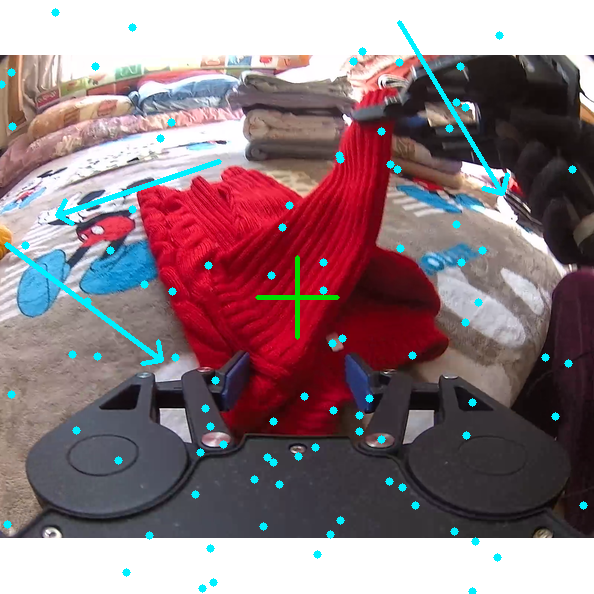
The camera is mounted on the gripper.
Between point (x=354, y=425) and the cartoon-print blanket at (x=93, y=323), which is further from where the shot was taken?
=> the cartoon-print blanket at (x=93, y=323)
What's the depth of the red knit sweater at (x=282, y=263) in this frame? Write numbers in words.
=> nineteen centimetres
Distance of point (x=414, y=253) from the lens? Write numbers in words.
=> twenty-nine centimetres
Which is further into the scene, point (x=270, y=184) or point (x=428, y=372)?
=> point (x=270, y=184)
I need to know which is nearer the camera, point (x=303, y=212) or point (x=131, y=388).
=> point (x=131, y=388)
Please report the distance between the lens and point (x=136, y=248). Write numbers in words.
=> twenty-five centimetres
